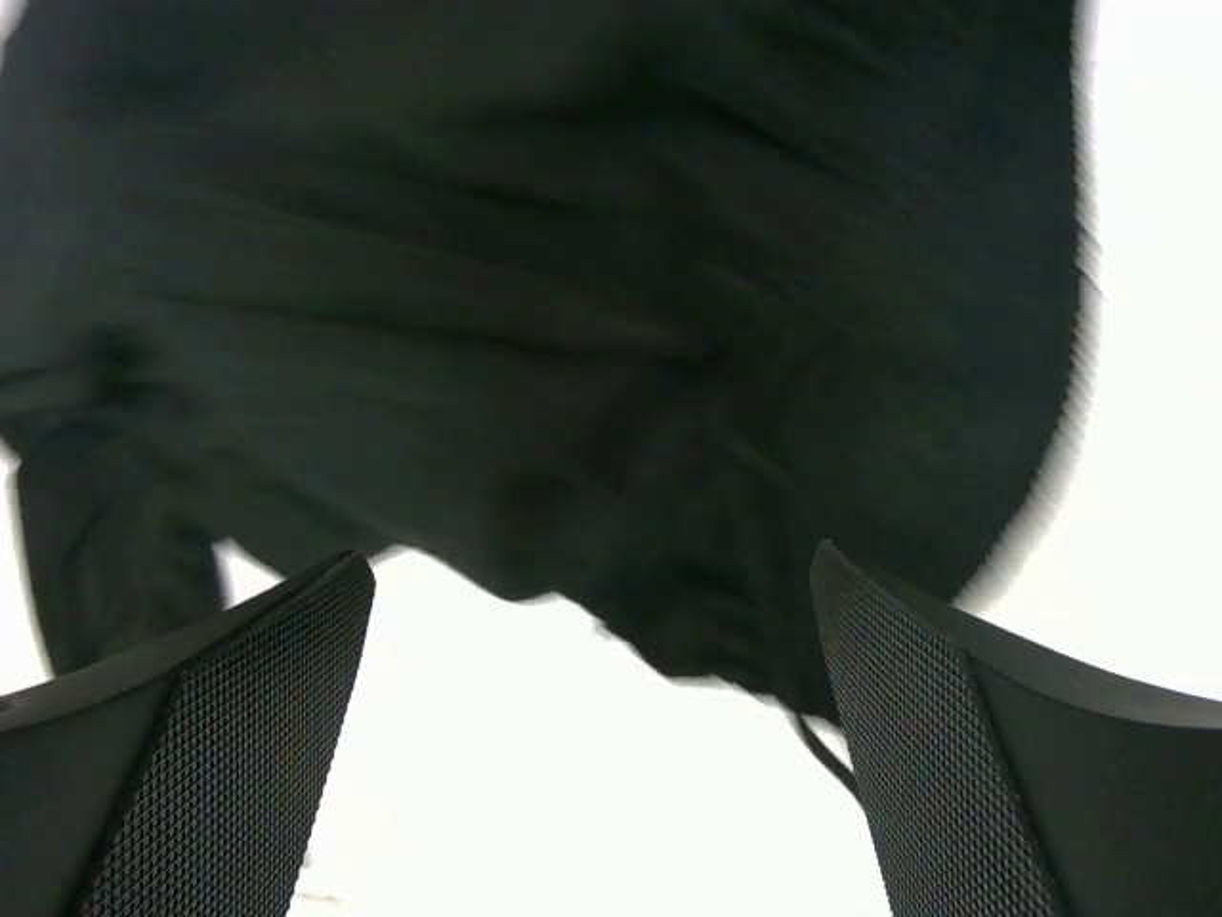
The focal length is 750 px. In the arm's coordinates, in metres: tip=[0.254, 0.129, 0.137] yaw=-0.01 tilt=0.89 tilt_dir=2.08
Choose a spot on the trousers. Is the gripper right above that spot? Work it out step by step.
Trousers: at (575, 308)
Where the gripper would land: (774, 486)
Offset right in the image ≈ -0.064 m
Offset up in the image ≈ 0.057 m
Image right, in the arm's axes = (cos(yaw), sin(yaw)) = (cos(-0.01), sin(-0.01)) = (1.000, -0.010)
Image up, in the arm's axes = (-sin(yaw), cos(yaw)) = (0.010, 1.000)
Move = offset right × image right + offset up × image up = -0.064 × (1.000, -0.010) + 0.057 × (0.010, 1.000) = (-0.063, 0.058) m
Target = tip + move = (0.254, 0.129) + (-0.063, 0.058) = (0.191, 0.187) m
Distance to move = √((-0.063)² + 0.058²) = 0.086 m
Lined up (within 0.02 m)? 0.086 ≥ 0.02, so no
